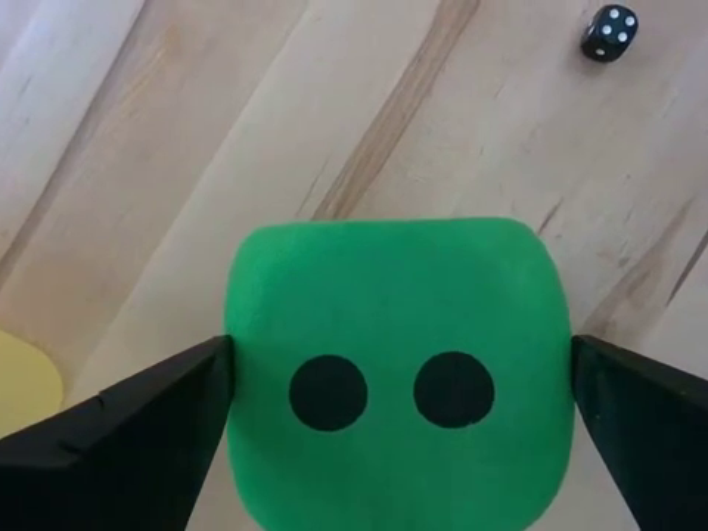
1. I'd like the distance from the camera to the bright green die at (398,368). Give it in mm. Number only.
105
2. So is point (457,242) further from the camera than 150 mm, would you say? Return a boolean.
False
3. Which is closer to the camera if you compare point (161,112) and point (388,449)?
point (388,449)
4. Point (36,273) closer than 100 mm to the lens? Return a boolean.
False
5. Point (37,162) — depth? Give it in mm. Number only.
183
6. Straight-line distance, point (366,400) to the bright green die at (398,368)? Give it in mm. Number only.
10
